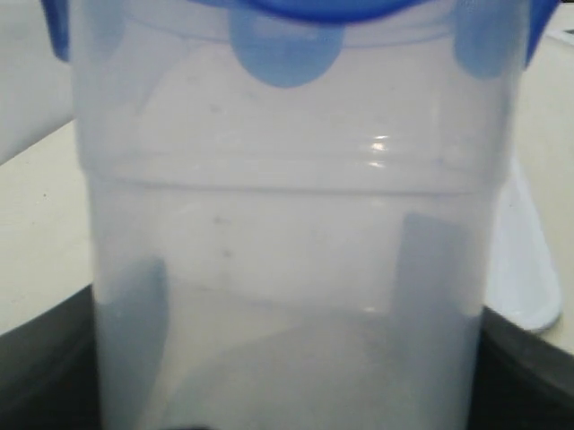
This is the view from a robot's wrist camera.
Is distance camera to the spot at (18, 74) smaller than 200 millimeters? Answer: No
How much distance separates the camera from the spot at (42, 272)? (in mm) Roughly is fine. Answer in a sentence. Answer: Measured from the camera, the spot at (42, 272) is 282 millimeters away.
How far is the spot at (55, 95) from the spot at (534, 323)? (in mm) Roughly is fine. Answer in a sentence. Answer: The distance separating the spot at (55, 95) and the spot at (534, 323) is roughly 504 millimeters.
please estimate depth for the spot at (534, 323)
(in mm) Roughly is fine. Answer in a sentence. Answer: The depth of the spot at (534, 323) is 202 millimeters.
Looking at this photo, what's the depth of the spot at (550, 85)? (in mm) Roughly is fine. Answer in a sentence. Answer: The spot at (550, 85) is at a depth of 420 millimeters.
